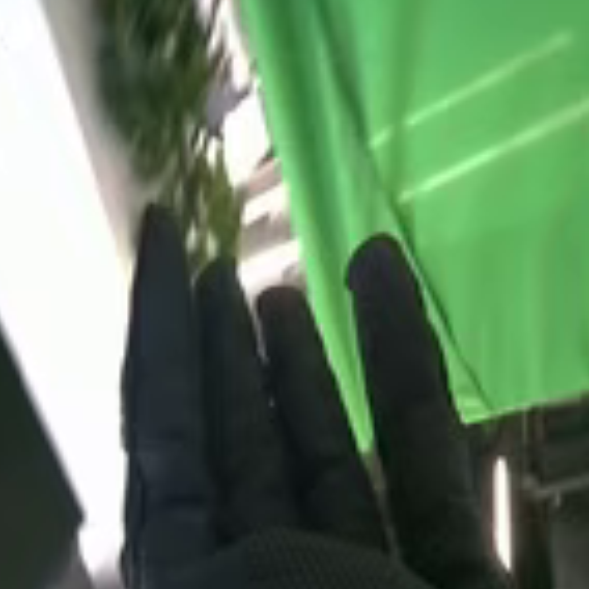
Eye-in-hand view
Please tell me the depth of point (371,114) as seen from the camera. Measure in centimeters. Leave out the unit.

138

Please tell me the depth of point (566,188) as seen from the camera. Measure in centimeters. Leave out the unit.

124

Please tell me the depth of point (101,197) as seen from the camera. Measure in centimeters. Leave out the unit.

261

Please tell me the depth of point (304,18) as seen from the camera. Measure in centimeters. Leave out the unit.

140

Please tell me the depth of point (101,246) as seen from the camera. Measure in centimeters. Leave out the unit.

266

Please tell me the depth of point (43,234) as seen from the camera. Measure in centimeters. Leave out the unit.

270

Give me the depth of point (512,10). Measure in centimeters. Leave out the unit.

119

